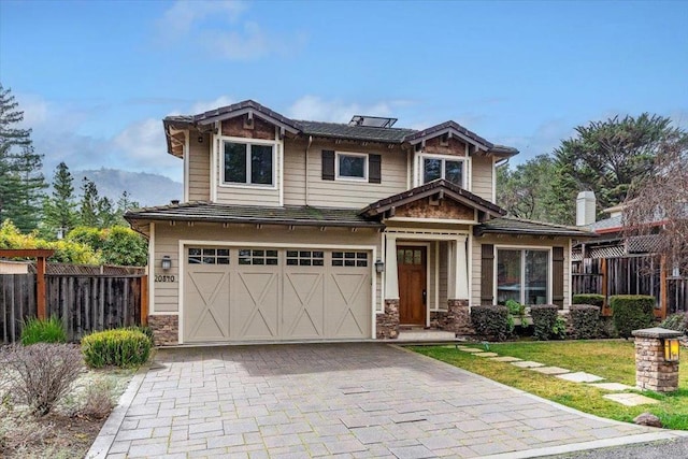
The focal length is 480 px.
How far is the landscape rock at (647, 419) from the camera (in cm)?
533.8
